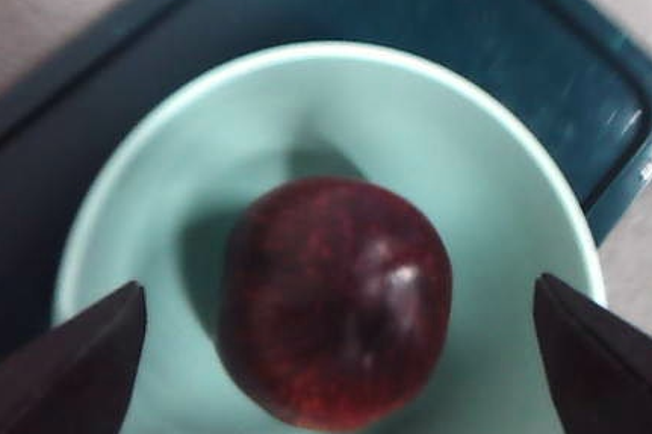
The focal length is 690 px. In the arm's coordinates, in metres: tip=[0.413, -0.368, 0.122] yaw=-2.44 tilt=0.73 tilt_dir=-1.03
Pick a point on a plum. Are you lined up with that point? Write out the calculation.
Plum: at (335, 303)
Going straight down, the gripper lands at: (330, 314)
Gap right in the picture ≈ 0.001 m
Gap up in the picture ≈ 0.003 m
Picture right, in the arm's axes = (cos(yaw), sin(yaw)) = (cos(-2.44), sin(-2.44)) = (-0.764, -0.645)
Picture up, in the arm's axes = (-sin(yaw), cos(yaw)) = (0.645, -0.764)
Move = gap right · picture right + gap up · picture up = 0.001 · (-0.764, -0.645) + 0.003 · (0.645, -0.764) = (0.001, -0.003) m
Goal = tip + move = (0.413, -0.368) + (0.001, -0.003) = (0.414, -0.371) m
Distance to move = √(0.001² + (-0.003)²) = 0.003 m
Lined up (within 0.02 m)? 0.003 < 0.02, so yes
